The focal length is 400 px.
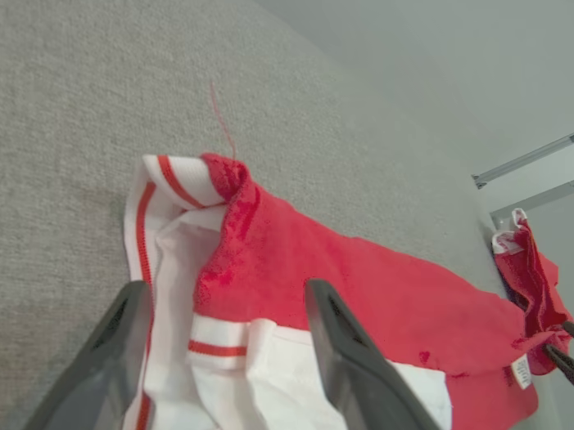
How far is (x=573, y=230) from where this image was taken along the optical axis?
1185 mm

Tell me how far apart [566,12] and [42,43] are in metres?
0.812

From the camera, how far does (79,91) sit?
0.542 ft

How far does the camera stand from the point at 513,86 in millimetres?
892

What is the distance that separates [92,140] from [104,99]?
25 millimetres

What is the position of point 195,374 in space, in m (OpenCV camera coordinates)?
(-0.030, 0.053, 0.130)

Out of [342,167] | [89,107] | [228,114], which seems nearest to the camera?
[89,107]

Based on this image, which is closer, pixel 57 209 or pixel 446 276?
pixel 57 209

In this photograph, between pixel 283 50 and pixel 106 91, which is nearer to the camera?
pixel 106 91

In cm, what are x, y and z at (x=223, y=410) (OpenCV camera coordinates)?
(-2.1, 6.4, 12.9)

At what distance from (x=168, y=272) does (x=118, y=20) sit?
0.458ft

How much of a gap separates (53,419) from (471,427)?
1.103ft

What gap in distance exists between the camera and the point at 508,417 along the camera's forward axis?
388mm

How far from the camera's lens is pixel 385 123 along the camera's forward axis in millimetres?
428

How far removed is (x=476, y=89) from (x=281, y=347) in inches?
34.31

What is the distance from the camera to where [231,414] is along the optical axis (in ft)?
0.424

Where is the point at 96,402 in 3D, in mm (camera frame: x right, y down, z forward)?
(-33, 33, 66)

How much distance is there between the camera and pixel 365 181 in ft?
1.077

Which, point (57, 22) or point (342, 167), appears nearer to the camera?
point (57, 22)

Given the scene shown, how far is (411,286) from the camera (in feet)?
0.941

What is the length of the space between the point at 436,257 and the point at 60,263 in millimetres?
317

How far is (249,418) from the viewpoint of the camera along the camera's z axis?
0.129 m

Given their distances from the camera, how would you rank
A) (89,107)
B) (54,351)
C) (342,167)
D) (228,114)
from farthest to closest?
(342,167), (228,114), (89,107), (54,351)
